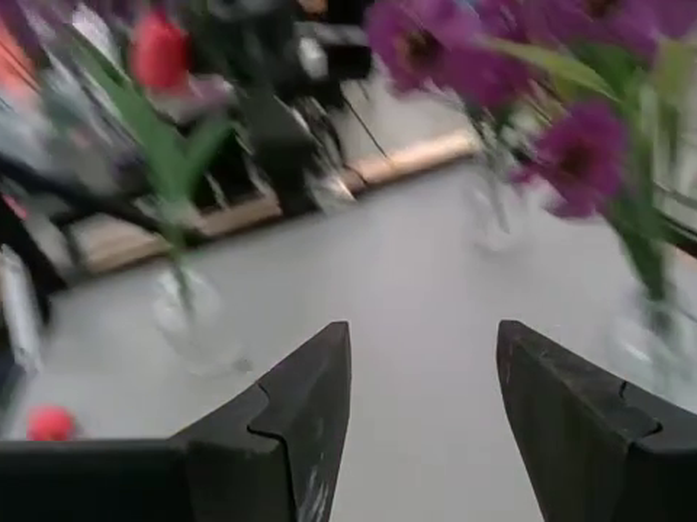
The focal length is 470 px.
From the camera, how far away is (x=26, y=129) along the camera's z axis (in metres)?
1.100

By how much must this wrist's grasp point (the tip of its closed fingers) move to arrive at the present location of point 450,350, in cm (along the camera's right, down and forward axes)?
(8.2, 6.8, 34.1)

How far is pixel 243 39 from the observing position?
303 mm

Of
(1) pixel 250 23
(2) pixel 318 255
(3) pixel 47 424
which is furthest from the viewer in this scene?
(2) pixel 318 255

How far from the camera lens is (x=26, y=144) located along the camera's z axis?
43.80 inches

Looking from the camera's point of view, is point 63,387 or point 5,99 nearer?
point 63,387

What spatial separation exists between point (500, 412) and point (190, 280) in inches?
12.41

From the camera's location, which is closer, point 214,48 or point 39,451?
point 39,451

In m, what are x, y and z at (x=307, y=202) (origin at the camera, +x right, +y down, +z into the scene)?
(-0.061, -0.089, 0.715)

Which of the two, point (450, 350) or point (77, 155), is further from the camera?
point (77, 155)

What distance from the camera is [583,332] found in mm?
431

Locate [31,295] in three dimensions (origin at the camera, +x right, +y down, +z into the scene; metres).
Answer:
(-0.418, 0.045, 0.644)

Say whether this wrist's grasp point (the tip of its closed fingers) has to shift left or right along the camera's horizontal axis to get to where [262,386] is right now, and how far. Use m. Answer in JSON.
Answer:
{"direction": "left", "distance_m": 0.031}

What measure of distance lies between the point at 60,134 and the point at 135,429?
3.111 ft

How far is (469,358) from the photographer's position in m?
0.436

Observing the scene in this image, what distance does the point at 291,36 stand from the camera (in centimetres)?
31.4

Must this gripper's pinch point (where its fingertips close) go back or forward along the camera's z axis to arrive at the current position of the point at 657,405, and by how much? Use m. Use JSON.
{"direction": "back", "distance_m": 0.045}

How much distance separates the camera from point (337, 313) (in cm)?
52.8

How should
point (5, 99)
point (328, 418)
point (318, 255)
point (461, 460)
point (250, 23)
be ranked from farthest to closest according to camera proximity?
point (5, 99) > point (318, 255) > point (461, 460) > point (250, 23) > point (328, 418)

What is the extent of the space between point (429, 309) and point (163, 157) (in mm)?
296

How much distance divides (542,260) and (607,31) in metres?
0.385

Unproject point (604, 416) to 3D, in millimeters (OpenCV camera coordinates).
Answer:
(35, 21, 61)

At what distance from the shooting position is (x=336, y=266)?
0.601 m

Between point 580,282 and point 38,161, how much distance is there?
3.913ft

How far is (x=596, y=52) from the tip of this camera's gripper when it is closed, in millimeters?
152

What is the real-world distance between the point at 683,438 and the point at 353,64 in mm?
335

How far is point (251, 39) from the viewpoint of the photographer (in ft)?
0.989
